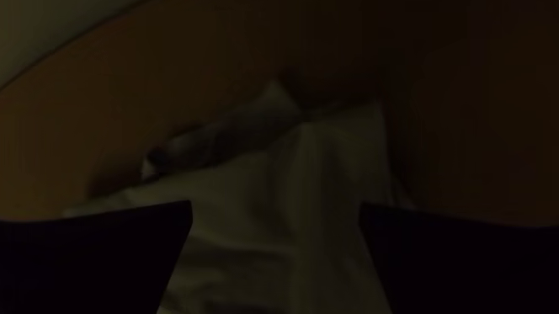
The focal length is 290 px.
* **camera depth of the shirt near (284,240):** 225 millimetres
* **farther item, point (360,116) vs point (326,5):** Point (326,5)
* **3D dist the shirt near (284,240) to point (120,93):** 227 millimetres
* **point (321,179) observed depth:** 212 millimetres
